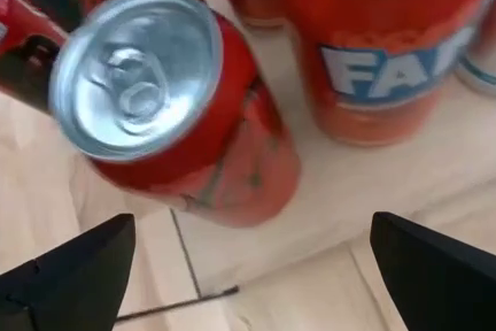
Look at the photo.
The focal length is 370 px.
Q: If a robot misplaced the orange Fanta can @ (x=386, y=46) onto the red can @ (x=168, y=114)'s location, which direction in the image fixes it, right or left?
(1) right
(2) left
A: 1
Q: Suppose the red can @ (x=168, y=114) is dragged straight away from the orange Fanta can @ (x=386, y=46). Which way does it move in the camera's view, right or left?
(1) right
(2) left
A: 2
